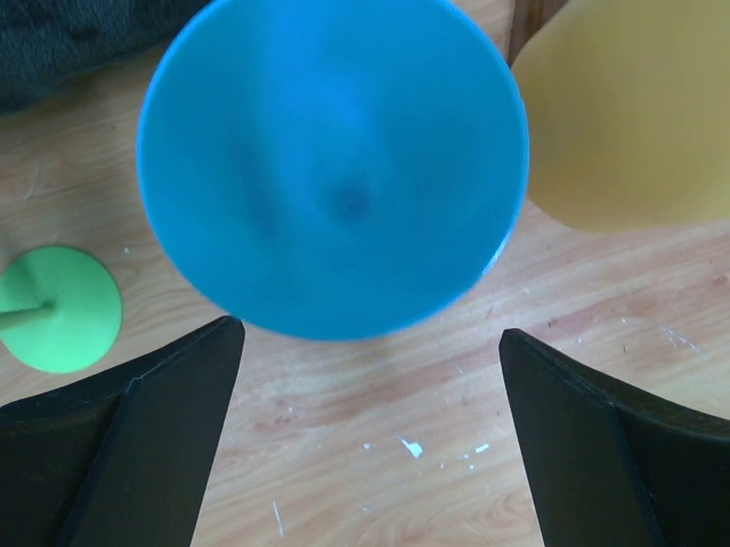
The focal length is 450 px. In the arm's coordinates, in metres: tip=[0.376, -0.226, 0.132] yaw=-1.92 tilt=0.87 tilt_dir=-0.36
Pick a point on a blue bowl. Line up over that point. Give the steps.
Blue bowl: at (333, 145)
Where the gripper would land: (370, 307)
Error right in the image ~ -0.014 m
Error up in the image ~ 0.061 m
Image right, in the arm's axes = (cos(yaw), sin(yaw)) = (cos(-1.92), sin(-1.92)) = (-0.342, -0.940)
Image up, in the arm's axes = (-sin(yaw), cos(yaw)) = (0.940, -0.342)
Move = error right * image right + error up * image up = -0.014 * (-0.342, -0.940) + 0.061 * (0.940, -0.342) = (0.062, -0.008) m
Goal = tip + move = (0.376, -0.226) + (0.062, -0.008) = (0.438, -0.234) m
Distance to move = sqrt(0.062**2 + (-0.008)**2) = 0.063 m
Already lined up (within 0.02 m)? 0.063 >= 0.02, so no
